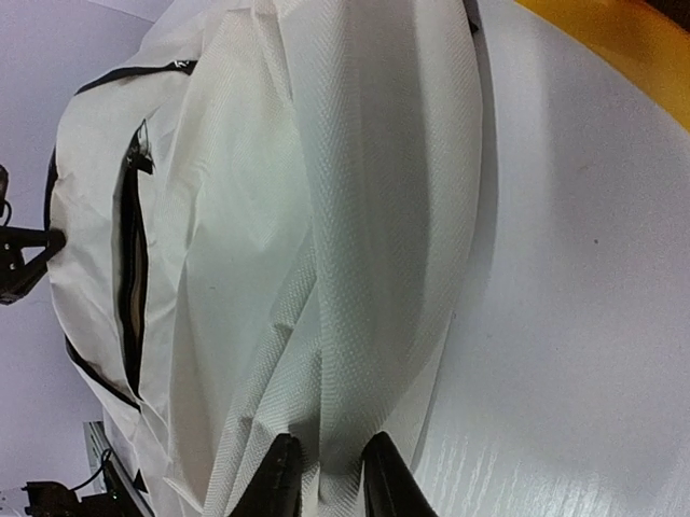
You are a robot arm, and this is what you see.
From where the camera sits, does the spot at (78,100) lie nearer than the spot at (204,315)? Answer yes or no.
no
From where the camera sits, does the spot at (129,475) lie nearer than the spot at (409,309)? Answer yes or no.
no
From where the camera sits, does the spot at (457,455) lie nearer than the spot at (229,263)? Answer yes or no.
yes
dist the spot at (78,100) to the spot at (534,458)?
That's roughly 42 cm.
